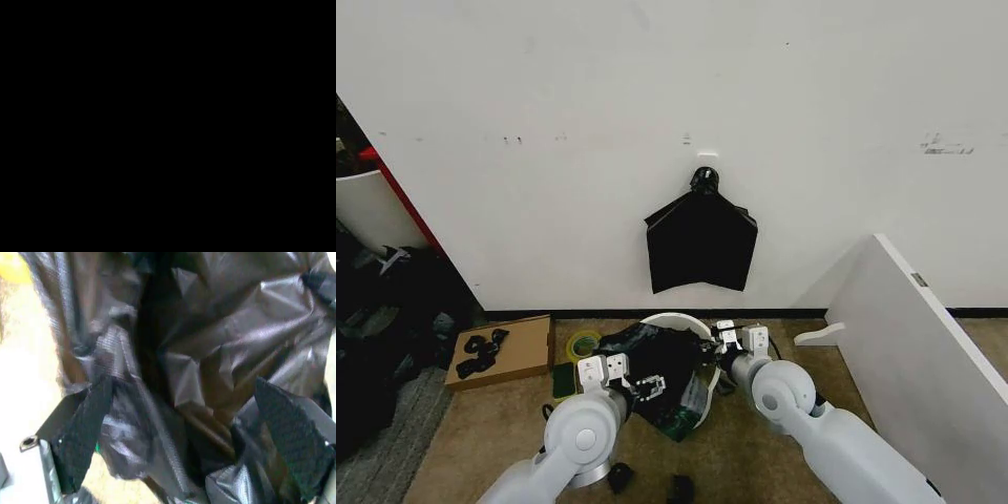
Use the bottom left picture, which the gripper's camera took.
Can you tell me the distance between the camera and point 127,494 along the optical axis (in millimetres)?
353

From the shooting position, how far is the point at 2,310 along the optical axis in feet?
1.110

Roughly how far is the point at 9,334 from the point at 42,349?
54 millimetres

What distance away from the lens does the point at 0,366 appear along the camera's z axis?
32.3cm

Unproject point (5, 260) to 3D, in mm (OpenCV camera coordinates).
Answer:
(-282, -153, 330)

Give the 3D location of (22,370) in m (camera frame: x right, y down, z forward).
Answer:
(-0.256, -0.009, 0.333)

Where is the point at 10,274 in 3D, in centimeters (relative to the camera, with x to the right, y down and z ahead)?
(-28.5, -14.0, 34.3)

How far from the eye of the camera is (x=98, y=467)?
1.133 ft

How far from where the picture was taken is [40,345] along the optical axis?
34.9cm

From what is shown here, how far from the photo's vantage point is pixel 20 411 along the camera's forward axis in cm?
32.1

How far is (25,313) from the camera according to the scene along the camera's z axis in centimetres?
35.0

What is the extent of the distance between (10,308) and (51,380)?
123mm

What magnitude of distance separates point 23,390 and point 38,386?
0.022m

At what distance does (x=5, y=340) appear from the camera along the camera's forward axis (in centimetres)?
33.2

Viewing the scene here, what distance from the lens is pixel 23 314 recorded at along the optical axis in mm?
349

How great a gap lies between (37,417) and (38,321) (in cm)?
13.4
